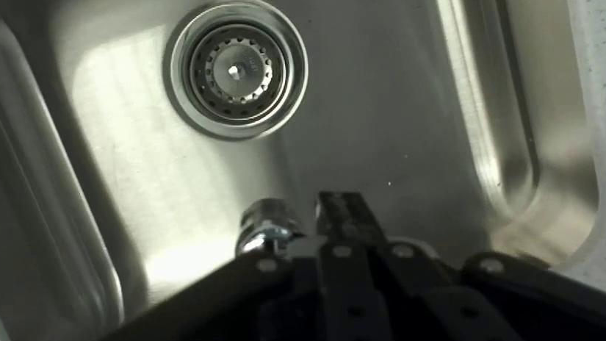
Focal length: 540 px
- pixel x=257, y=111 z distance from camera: 18.8 in
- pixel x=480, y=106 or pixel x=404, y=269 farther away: pixel x=480, y=106
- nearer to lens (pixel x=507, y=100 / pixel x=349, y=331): pixel x=349, y=331
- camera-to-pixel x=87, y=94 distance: 17.4 in
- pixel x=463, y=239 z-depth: 19.3 in
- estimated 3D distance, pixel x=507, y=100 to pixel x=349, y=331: 15.2 in
